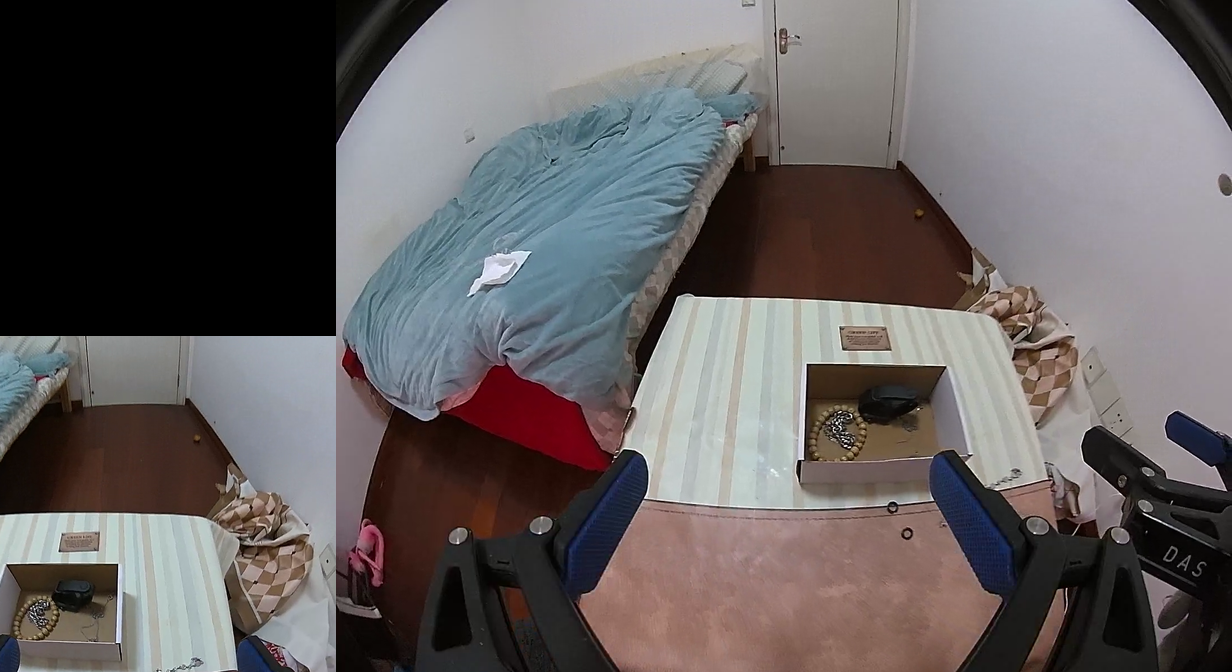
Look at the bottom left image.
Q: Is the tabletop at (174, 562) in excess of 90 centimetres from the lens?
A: No
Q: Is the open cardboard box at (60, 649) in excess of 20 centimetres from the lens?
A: Yes
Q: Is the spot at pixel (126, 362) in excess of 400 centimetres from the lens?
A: No
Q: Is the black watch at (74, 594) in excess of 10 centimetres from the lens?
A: Yes
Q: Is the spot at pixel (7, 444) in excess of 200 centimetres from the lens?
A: No
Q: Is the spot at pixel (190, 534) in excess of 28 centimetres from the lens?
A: Yes
